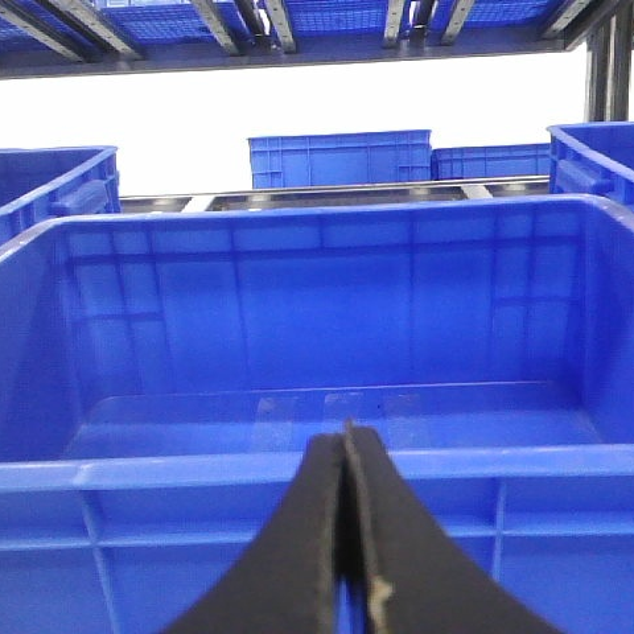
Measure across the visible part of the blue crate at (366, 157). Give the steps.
Real size ≈ 42.4 cm
Edge pixels: (251, 163), (429, 155)
Size in pixels = √((429 − 251)² + (163 − 155)²) = 178 px
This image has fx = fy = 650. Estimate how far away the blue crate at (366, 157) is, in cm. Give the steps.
Distance = focal length × real size ÷ size in pixels = 650 × 42.4 ÷ 178 = 154.8 cm
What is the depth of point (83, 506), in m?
0.21
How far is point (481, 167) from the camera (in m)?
1.88
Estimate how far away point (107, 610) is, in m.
0.24
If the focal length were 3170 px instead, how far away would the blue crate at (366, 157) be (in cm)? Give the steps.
Distance = focal length × real size ÷ size in pixels = 3170 × 42.4 ÷ 178 = 755.1 cm
